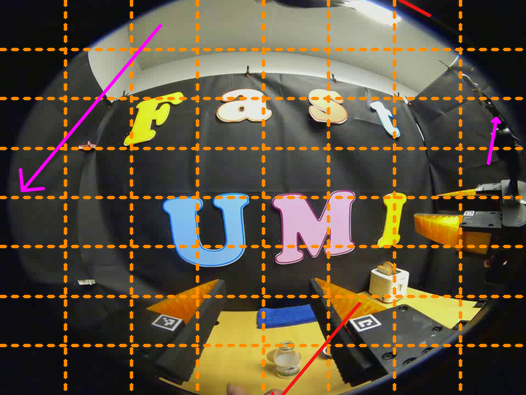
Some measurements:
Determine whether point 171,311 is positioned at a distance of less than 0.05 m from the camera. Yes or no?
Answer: No
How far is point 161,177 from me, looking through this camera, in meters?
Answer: 0.581 m
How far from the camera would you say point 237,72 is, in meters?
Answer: 0.704 m
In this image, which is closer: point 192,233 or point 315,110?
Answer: Point 192,233
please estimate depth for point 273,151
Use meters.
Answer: 0.633 m
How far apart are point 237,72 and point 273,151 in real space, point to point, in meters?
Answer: 0.585 m
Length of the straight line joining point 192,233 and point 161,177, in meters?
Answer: 0.260 m
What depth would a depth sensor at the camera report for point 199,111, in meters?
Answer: 0.630 m
